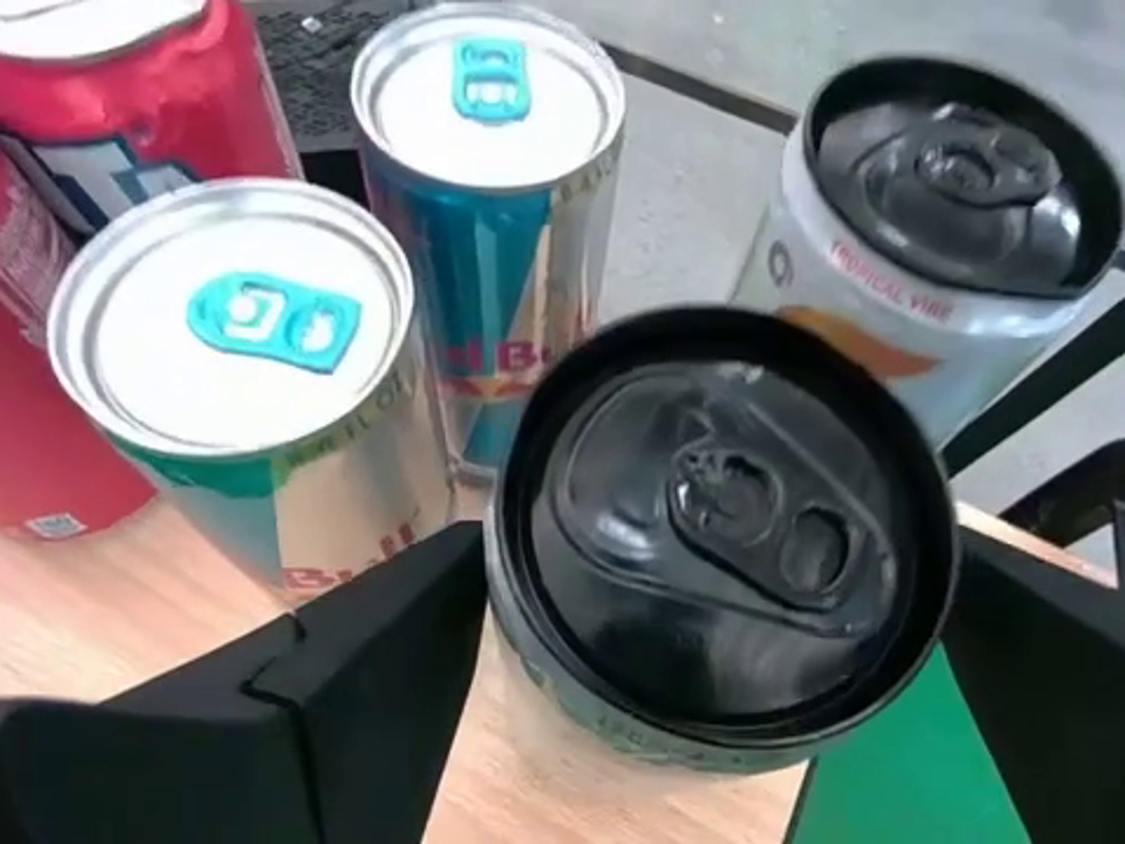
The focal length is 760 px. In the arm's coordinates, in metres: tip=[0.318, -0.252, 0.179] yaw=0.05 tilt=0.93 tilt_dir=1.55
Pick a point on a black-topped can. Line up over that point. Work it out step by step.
Black-topped can: at (720, 552)
Where the gripper would land: (713, 554)
Offset right in the image: about -0.003 m
Offset up in the image: about -0.008 m
Image right, in the arm's axes = (cos(yaw), sin(yaw)) = (cos(0.05), sin(0.05)) = (0.999, 0.050)
Image up, in the arm's axes = (-sin(yaw), cos(yaw)) = (-0.050, 0.999)
Move = offset right * image right + offset up * image up = -0.003 * (0.999, 0.050) + (-0.008) * (-0.050, 0.999) = (-0.003, -0.008) m
Goal = tip + move = (0.318, -0.252) + (-0.003, -0.008) = (0.315, -0.260) m
Distance to move = sqrt((-0.003)^2 + (-0.008)^2) = 0.009 m
Lined up before the move (within 0.02 m)? 0.009 < 0.02, so yes
